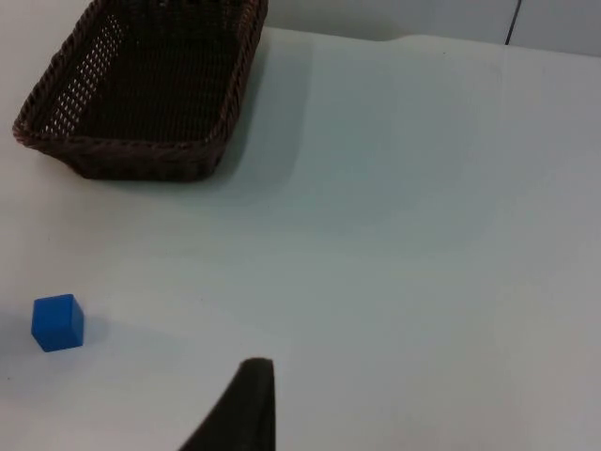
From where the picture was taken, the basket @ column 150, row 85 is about 63 cm away.
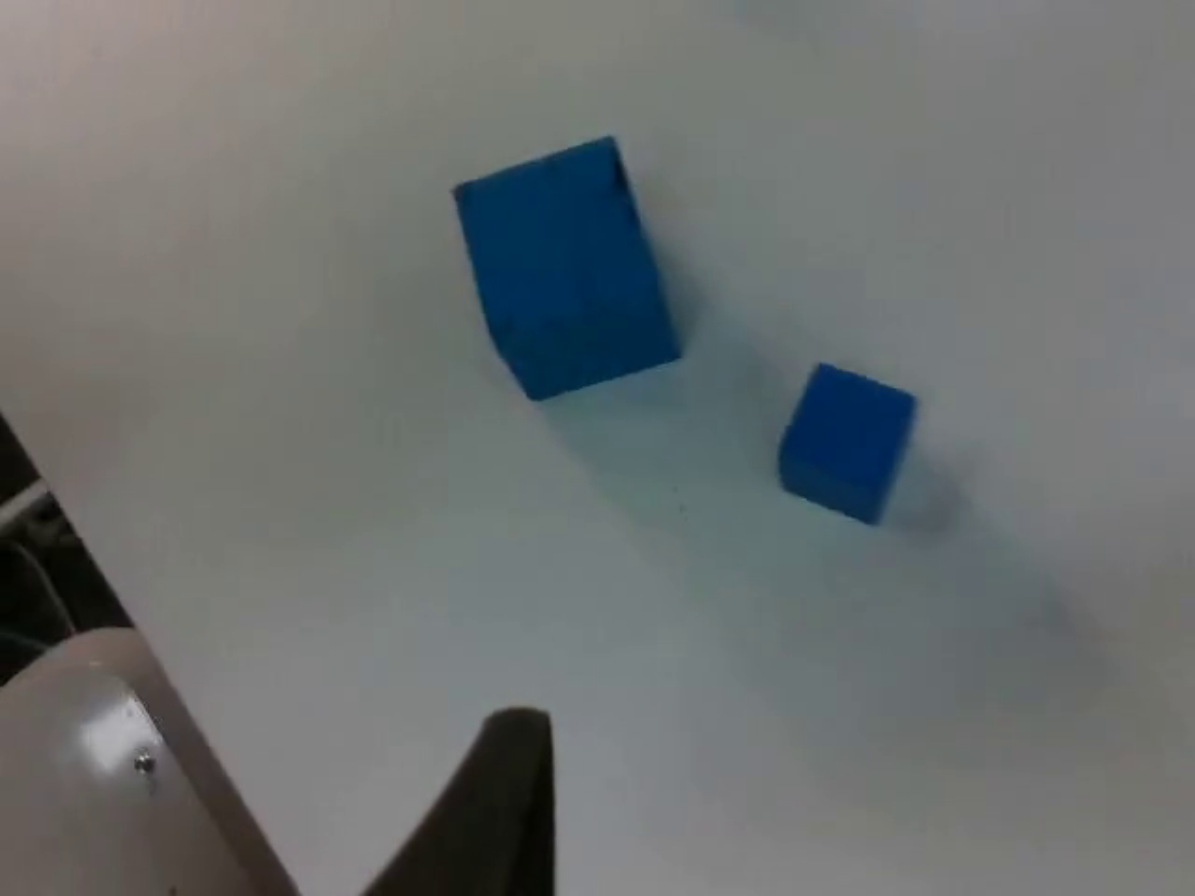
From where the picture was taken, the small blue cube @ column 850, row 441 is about 31 cm away.
